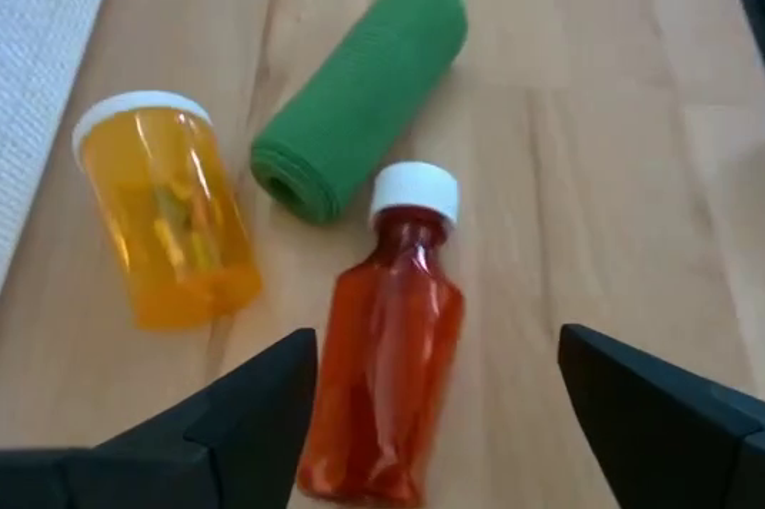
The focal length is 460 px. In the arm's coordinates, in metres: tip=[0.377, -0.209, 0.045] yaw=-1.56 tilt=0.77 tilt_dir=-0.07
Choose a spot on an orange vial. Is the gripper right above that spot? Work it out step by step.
Orange vial: at (396, 302)
Where the gripper would land: (424, 354)
Error right in the picture ≈ -0.008 m
Error up in the picture ≈ 0.014 m
Picture right, in the arm's axes = (cos(yaw), sin(yaw)) = (cos(-1.56), sin(-1.56)) = (0.011, -1.000)
Picture up, in the arm's axes = (-sin(yaw), cos(yaw)) = (1.000, 0.011)
Move = error right * picture right + error up * picture up = -0.008 * (0.011, -1.000) + 0.014 * (1.000, 0.011) = (0.014, 0.008) m
Goal = tip + move = (0.377, -0.209) + (0.014, 0.008) = (0.391, -0.201) m
Distance to move = sqrt(0.014^2 + 0.008^2) = 0.016 m
Lined up (within 0.02 m)? 0.016 < 0.02, so yes
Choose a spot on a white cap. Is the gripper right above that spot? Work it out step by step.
White cap: at (418, 184)
Where the gripper would land: (424, 354)
Error right in the picture ≈ 0.000 m
Error up in the picture ≈ 0.056 m
Picture right, in the arm's axes = (cos(yaw), sin(yaw)) = (cos(-1.56), sin(-1.56)) = (0.011, -1.000)
Picture up, in the arm's axes = (-sin(yaw), cos(yaw)) = (1.000, 0.011)
Move = error right * picture right + error up * picture up = 0.000 * (0.011, -1.000) + 0.056 * (1.000, 0.011) = (0.056, 0.001) m
Goal = tip + move = (0.377, -0.209) + (0.056, 0.001) = (0.433, -0.208) m
Distance to move = sqrt(0.056^2 + 0.001^2) = 0.056 m
Lined up (within 0.02 m)? 0.056 >= 0.02, so no
